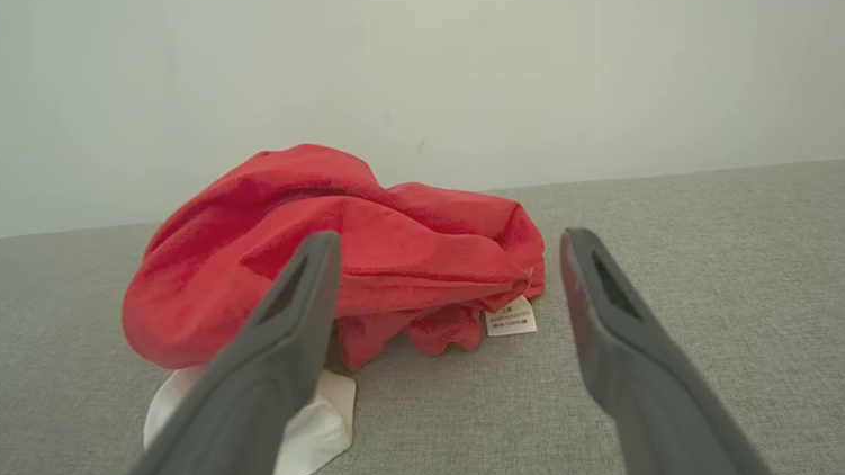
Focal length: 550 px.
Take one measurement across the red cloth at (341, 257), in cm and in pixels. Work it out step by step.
Actual size: about 19.5 cm
Opposite edges: (144, 255), (542, 260)
Apparent size = sqrt((542 - 144)^2 + (260 - 255)^2) = 398 px
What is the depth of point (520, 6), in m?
0.568
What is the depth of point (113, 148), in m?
0.672
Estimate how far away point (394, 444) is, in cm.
23.8
